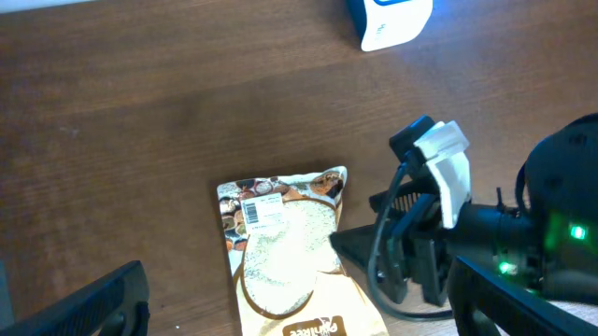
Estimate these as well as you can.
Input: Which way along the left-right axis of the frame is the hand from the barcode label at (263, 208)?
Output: right
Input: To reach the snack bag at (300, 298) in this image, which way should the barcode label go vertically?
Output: down
